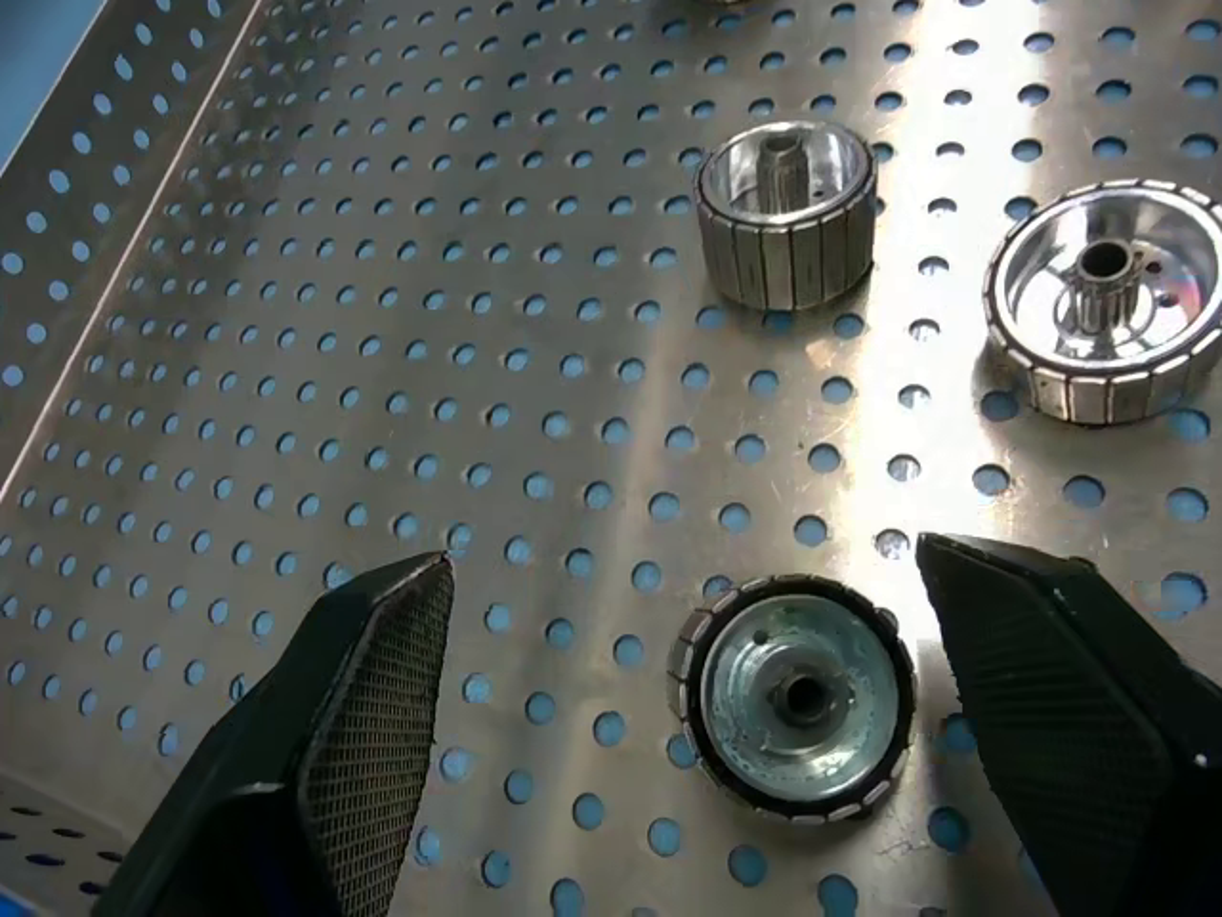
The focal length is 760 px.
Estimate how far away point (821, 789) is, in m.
0.11
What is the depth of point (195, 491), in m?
0.21
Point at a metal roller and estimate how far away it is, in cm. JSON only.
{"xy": [787, 186], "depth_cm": 15.8}
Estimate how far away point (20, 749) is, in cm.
20.0
